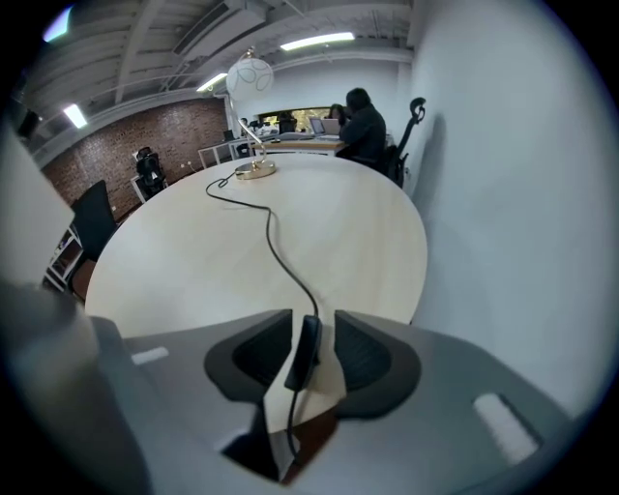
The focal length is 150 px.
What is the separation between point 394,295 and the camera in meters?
0.154

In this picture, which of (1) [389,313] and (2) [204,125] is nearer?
(1) [389,313]

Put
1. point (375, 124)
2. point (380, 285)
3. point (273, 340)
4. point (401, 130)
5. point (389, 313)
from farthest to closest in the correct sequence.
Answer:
point (401, 130) > point (375, 124) > point (380, 285) > point (389, 313) > point (273, 340)

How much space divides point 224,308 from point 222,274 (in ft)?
0.173

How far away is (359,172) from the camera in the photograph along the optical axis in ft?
1.511

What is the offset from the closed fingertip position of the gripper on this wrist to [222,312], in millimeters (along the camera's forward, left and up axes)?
(36, 95, -28)

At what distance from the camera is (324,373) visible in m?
0.103

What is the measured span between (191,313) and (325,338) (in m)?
0.161

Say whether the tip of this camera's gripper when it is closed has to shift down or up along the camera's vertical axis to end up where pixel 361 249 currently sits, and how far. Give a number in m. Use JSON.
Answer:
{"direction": "up", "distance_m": 0.042}

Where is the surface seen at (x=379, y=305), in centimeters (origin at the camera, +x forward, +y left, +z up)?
(14.6, -7.4, -7.0)

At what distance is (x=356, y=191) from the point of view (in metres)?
0.346

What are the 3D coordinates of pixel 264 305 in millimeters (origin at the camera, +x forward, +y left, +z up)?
(151, 53, -71)

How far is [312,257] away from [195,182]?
2.132 feet

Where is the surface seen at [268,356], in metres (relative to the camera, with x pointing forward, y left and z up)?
(0.073, 0.026, -0.068)

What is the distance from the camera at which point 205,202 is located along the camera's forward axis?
0.343 m

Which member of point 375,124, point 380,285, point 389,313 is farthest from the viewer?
point 375,124

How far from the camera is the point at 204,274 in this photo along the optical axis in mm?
180

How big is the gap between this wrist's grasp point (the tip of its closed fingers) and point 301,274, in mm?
76

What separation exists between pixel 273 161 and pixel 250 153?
402.7 centimetres

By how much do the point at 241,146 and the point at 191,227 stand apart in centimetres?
436.3

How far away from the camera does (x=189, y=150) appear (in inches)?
121.84

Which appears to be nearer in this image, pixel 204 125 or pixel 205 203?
pixel 205 203

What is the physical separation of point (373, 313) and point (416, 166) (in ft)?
5.782

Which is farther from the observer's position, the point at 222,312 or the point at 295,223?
the point at 295,223

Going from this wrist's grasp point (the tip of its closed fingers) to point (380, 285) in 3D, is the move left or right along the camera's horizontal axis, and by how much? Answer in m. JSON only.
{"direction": "right", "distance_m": 0.089}

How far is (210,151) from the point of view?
3.558 meters

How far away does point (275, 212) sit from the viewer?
0.936 ft
